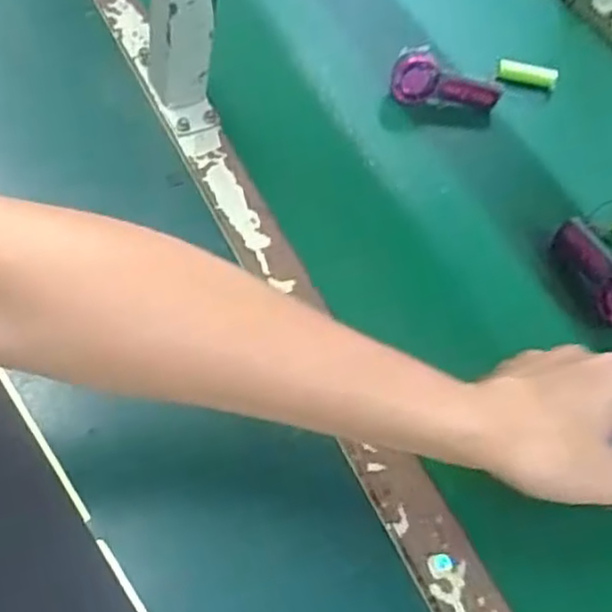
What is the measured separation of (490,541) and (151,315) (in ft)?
1.056

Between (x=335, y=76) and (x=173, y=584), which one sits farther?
(x=335, y=76)

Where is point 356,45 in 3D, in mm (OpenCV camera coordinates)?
(38, -243, 722)

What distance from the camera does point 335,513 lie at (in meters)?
0.434

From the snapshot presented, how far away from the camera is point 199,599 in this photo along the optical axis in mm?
384

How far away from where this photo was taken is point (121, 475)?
420 mm

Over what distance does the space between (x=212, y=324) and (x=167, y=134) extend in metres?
0.318

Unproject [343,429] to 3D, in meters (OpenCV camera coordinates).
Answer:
(0.015, 0.064, 0.358)

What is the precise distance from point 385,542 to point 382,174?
0.321m

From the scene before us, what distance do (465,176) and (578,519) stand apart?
11.36 inches

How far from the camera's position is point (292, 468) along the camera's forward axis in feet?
1.455

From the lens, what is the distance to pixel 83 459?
41.8 cm

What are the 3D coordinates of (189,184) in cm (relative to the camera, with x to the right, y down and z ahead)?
(-9.8, -9.4, 56.3)

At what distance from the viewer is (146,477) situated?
16.64 inches

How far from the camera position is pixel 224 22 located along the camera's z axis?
27.58 inches

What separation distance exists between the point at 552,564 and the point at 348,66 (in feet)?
1.541

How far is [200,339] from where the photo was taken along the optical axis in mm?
311

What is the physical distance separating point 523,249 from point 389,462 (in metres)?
0.247

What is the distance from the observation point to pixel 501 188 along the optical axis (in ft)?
2.095
